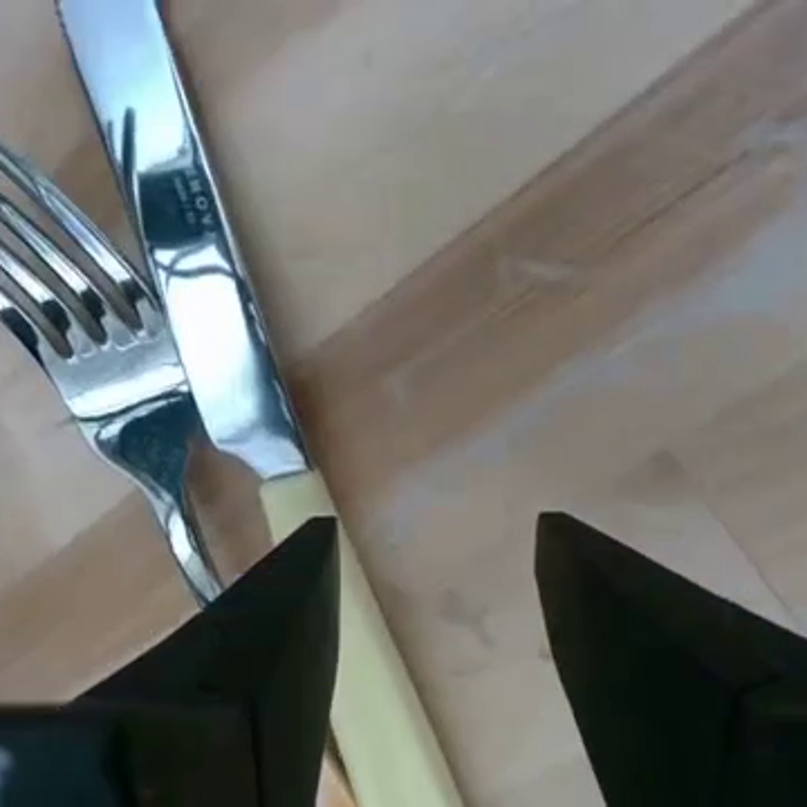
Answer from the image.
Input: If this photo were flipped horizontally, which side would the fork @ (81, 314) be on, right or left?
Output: Right.
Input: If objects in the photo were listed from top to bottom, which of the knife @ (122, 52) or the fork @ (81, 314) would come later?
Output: The fork.
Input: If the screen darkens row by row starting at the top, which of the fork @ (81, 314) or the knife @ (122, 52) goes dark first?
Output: The knife.
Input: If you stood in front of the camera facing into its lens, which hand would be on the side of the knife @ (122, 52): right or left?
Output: Right.
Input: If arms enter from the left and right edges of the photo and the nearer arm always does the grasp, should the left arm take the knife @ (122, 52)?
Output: Yes.
